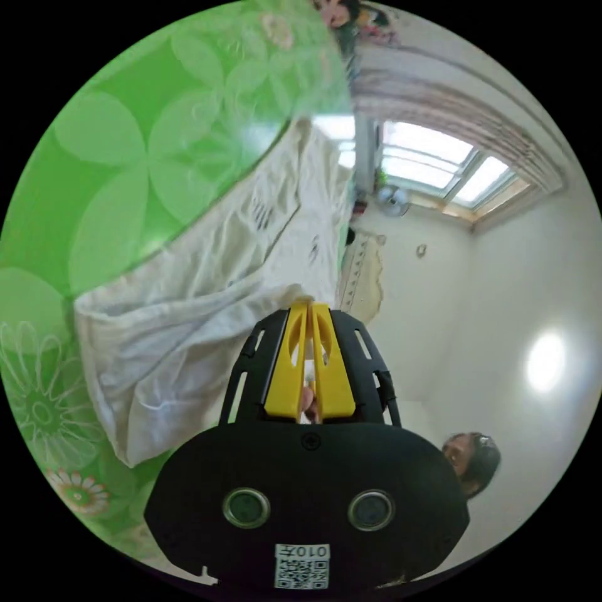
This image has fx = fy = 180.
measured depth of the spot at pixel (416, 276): 86 inches
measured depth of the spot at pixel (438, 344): 86 inches
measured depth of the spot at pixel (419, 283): 86 inches
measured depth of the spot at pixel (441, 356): 86 inches
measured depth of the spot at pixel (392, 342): 92 inches
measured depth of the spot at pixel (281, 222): 6 inches
